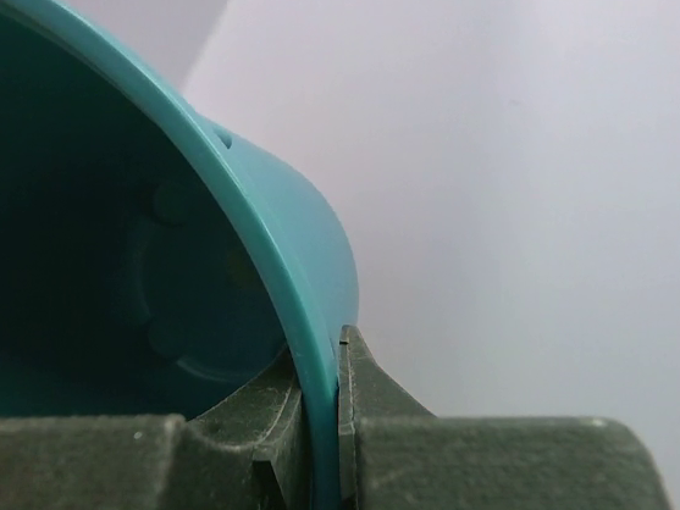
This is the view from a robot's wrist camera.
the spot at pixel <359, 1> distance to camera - 0.493 metres
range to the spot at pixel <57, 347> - 0.204 metres
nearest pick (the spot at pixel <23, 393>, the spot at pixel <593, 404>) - The spot at pixel <23, 393>
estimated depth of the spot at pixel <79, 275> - 0.214 metres
